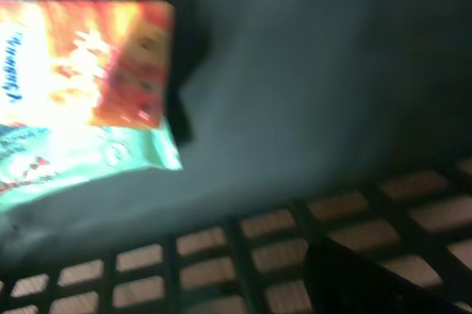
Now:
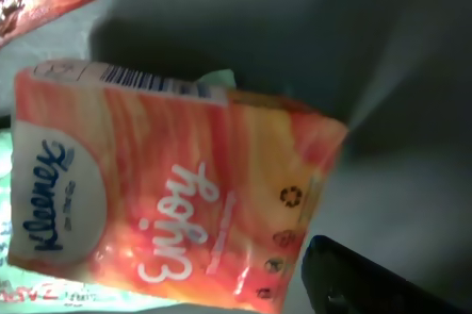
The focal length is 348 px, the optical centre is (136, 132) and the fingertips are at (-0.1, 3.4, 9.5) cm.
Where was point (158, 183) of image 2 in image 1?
[71, 43]
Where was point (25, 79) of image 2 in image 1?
out of view
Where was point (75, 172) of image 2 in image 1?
[25, 45]
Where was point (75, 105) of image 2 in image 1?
[23, 9]
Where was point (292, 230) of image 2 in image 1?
[151, 63]
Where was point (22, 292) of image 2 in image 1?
[7, 182]
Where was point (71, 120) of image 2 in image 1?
[22, 16]
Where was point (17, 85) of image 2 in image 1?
out of view
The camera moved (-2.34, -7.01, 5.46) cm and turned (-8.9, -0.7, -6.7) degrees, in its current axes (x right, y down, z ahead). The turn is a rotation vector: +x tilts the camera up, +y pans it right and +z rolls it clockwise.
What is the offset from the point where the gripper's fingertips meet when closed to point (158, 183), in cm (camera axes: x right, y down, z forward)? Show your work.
Match in image 1: (71, 43)
Lens distortion: small
Without the rotation = (71, 43) rotated by (8.9, 0.7, 6.7) degrees = (87, -24)
Shift in y = -24 − 183 = -207 px
Pixels from centre = -24 − 132 = -156 px
Depth = (focal length × move down − pixels from centre × move ahead) ÷ shift = (348 × (-7.01) − (-156) × 5.46) ÷ (-207) = (-2439.48 − (-851.76)) ÷ (-207) = -1587.72 ÷ (-207) = 7.7 cm
Right of the camera = (x − centre x) × depth ÷ focal length = (158 − 136) × 7.7 ÷ 348 = 0.5 cm
Down from the camera = (y − centre y) × depth ÷ focal length = (183 − 132) × 7.7 ÷ 348 = 1.1 cm
Offset = (right, down, depth) − fingertips = (0.5, 1.1, 7.7) − (-0.1, 3.4, 9.5) = (0.6, -2.3, -1.8) cm
Would closing now pinch that exact spot? no
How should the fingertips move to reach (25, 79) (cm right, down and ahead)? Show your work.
Match in image 1: out of view, so can't triangulate
Depth by eye ≈ 7.7 cm
Right of the camera = (x − centre x) × depth ÷ focal length = (25 − 136) × 7.7 ÷ 348 = -2.5 cm
Down from the camera = (y − centre y) × depth ÷ focal length = (79 − 132) × 7.7 ÷ 348 = -1.2 cm
Offset = (right, down, depth) − fingertips = (-2.5, -1.2, 7.7) − (-0.1, 3.4, 9.5) = (-2.4, -4.6, -1.8) cm
Would closing now pinch that exact spot? no
